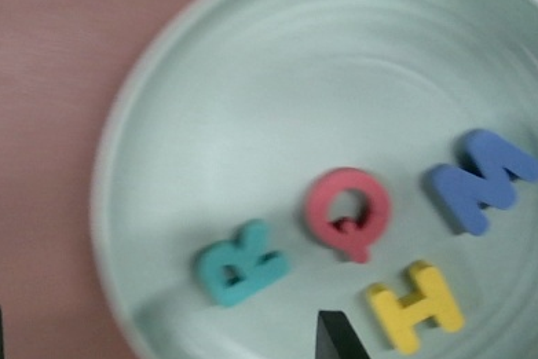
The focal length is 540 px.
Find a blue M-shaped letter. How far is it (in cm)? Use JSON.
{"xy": [467, 191], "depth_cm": 21.2}
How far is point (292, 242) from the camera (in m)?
0.23
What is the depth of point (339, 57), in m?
0.21
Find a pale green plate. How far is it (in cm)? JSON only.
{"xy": [359, 54], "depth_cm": 21.4}
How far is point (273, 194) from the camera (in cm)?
22.3
